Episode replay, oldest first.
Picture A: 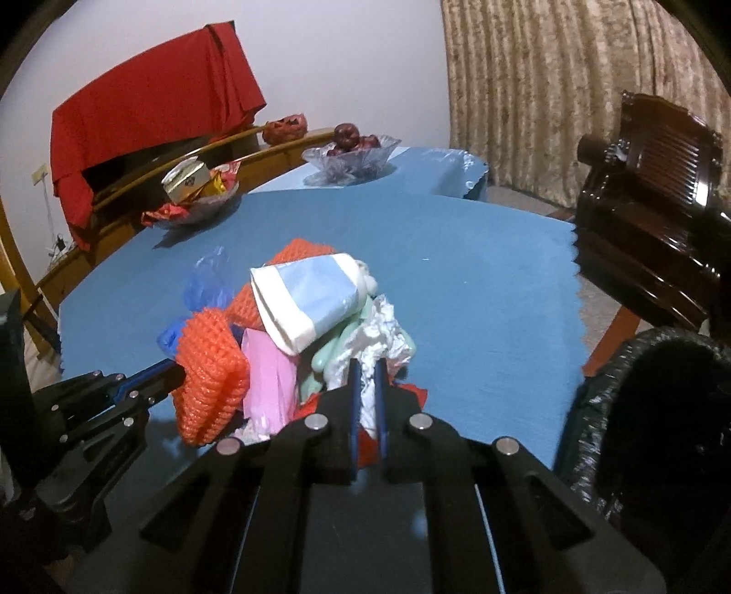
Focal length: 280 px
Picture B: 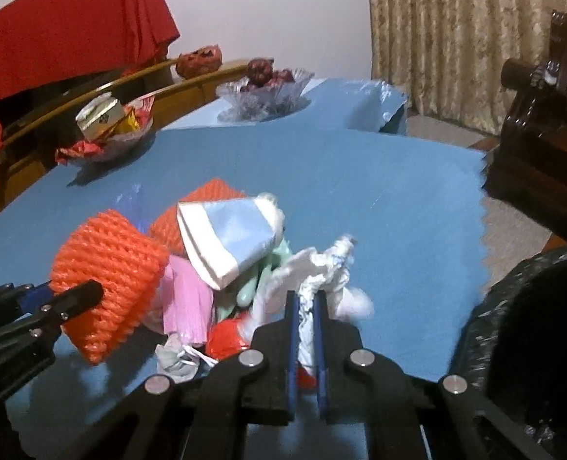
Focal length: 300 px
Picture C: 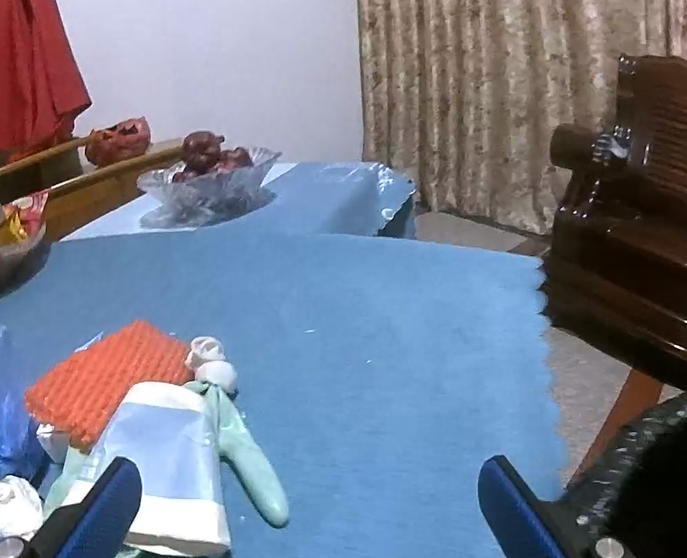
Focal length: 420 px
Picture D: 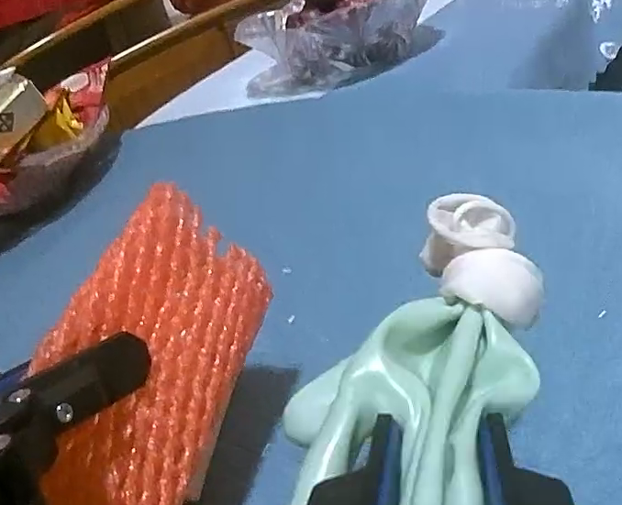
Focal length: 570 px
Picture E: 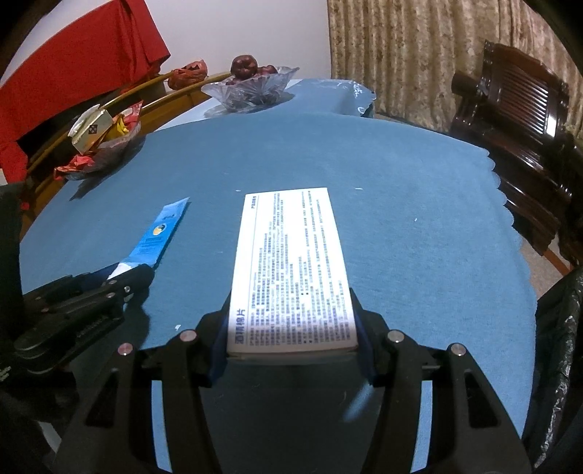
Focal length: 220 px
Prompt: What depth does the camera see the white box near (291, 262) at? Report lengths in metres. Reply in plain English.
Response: It's 0.11 m away.

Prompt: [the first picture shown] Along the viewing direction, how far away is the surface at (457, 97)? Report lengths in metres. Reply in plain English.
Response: Looks like 1.88 m.

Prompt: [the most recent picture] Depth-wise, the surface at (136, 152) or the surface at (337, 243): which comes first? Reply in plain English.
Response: Pretty sure it's the surface at (337, 243).

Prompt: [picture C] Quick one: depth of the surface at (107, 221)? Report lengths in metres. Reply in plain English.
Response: The depth is 0.80 m.

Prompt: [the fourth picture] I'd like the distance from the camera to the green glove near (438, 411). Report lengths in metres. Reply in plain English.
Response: Maybe 0.12 m.

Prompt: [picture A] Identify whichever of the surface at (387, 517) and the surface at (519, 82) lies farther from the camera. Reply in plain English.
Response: It's the surface at (519, 82).

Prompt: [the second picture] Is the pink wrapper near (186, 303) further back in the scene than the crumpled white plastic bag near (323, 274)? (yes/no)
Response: Yes.

